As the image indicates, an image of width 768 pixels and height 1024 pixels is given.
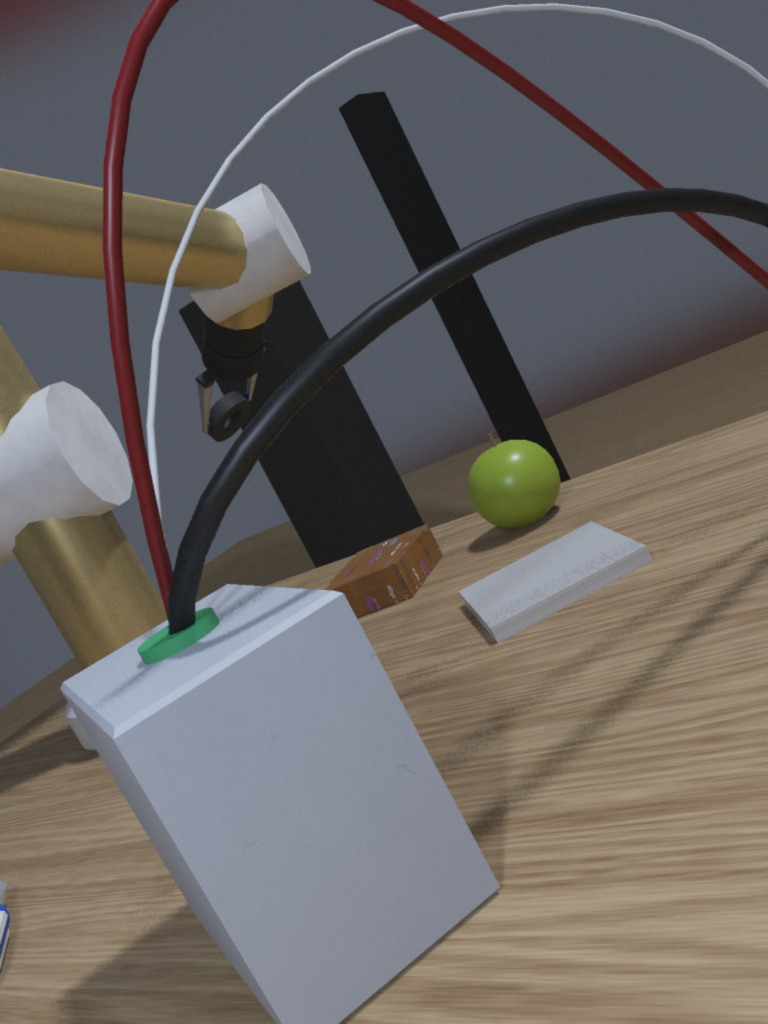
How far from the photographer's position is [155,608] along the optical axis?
731 millimetres

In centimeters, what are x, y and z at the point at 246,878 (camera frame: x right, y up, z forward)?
(-3.9, -10.4, 28.0)

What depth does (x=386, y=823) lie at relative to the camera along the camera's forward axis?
0.299 meters

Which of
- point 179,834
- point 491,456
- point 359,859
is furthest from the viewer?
point 491,456

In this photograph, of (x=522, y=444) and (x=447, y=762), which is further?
(x=522, y=444)

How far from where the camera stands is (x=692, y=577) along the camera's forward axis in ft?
1.580

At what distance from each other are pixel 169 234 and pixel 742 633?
0.643m

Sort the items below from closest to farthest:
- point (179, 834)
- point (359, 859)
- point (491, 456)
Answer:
point (179, 834)
point (359, 859)
point (491, 456)

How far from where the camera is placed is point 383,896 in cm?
29.7

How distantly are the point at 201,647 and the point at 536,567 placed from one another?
1.022 ft

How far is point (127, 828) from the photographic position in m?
0.536

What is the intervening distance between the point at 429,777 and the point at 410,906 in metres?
0.039

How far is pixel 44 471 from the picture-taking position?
2.205 ft

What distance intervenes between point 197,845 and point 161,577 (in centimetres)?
8.8

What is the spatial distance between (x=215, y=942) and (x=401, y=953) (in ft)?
0.325

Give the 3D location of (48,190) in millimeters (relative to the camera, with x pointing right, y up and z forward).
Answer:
(-260, 249, 768)

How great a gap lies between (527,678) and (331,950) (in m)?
0.199

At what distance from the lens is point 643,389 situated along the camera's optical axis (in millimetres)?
4829

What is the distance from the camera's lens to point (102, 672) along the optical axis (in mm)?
354

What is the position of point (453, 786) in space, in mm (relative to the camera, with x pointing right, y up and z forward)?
(28, -110, 398)

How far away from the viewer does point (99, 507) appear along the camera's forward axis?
0.703 metres

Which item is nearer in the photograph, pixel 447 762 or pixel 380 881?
pixel 380 881
